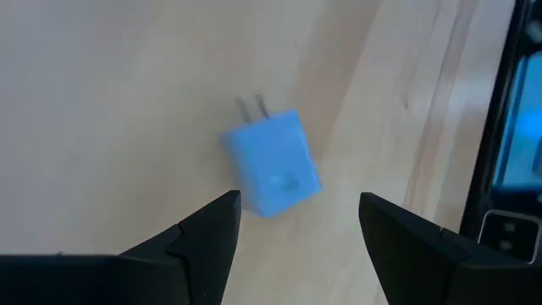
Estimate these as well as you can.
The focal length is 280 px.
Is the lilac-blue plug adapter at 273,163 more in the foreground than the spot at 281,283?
yes
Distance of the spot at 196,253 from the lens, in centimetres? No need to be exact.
6cm
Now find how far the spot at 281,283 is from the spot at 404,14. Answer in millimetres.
260mm
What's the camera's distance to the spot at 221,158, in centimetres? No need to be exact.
18cm
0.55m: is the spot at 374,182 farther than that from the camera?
no
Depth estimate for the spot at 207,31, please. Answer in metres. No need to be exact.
0.18m
